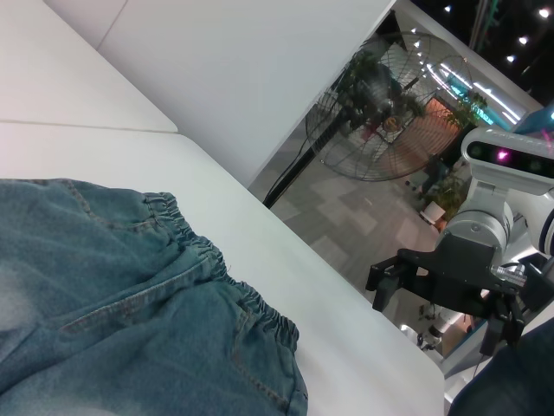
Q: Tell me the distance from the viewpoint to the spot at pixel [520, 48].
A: 358.0 centimetres.
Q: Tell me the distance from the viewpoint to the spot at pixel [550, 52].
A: 353.9 centimetres.
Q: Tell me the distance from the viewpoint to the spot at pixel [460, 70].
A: 320.1 centimetres.
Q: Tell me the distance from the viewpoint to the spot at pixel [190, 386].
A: 38.7 centimetres.
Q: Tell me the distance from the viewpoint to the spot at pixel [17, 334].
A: 29.2 centimetres.
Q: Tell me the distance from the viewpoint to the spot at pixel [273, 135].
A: 91.1 centimetres.
